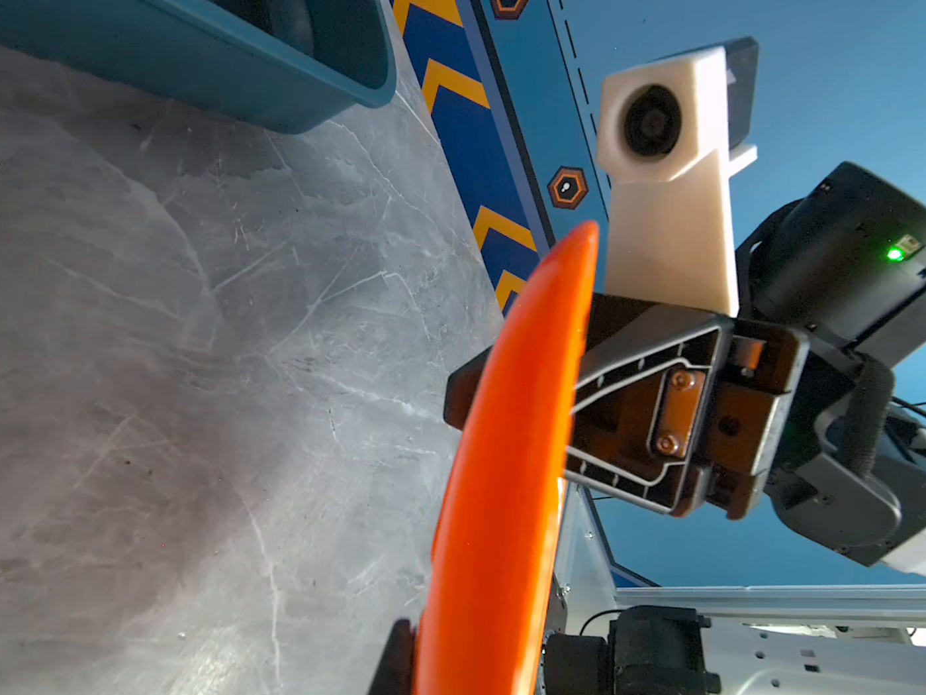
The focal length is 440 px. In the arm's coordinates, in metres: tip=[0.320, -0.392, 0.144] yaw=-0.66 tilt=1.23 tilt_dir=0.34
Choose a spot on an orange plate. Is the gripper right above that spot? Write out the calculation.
Orange plate: pixel (480, 627)
Spot straight below the gripper: (127, 639)
Offset right in the image ≈ -0.026 m, ignoring height (the point only appears right of the landing spot because of the viewpoint)
Offset up in the image ≈ 0.004 m
Image right, in the arm's axes = (cos(yaw), sin(yaw)) = (cos(-0.66), sin(-0.66)) = (0.790, -0.613)
Image up, in the arm's axes = (-sin(yaw), cos(yaw)) = (0.613, 0.790)
Move = offset right × image right + offset up × image up = -0.026 × (0.790, -0.613) + 0.004 × (0.613, 0.790) = (-0.018, 0.019) m
New position = tip + move = (0.320, -0.392) + (-0.018, 0.019) = (0.302, -0.373) m
Distance to move = √((-0.018)² + 0.019²) = 0.026 m
Lined up (within 0.02 m)? 0.026 ≥ 0.02, so no
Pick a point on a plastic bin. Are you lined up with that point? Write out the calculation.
Plastic bin: pixel (185, 51)
Spot straight below the gripper: (127, 639)
Offset right in the image ≈ -0.057 m, ignoring height (the point only appears right of the landing spot because of the viewpoint)
Offset up in the image ≈ 0.191 m
Image right, in the arm's axes = (cos(yaw), sin(yaw)) = (cos(-0.66), sin(-0.66)) = (0.790, -0.613)
Image up, in the arm's axes = (-sin(yaw), cos(yaw)) = (0.613, 0.790)
Move = offset right × image right + offset up × image up = -0.057 × (0.790, -0.613) + 0.191 × (0.613, 0.790) = (0.072, 0.186) m
New position = tip + move = (0.320, -0.392) + (0.072, 0.186) = (0.392, -0.206) m
Distance to move = √(0.072² + 0.186²) = 0.199 m
Lined up (within 0.02 m)? 0.199 ≥ 0.02, so no
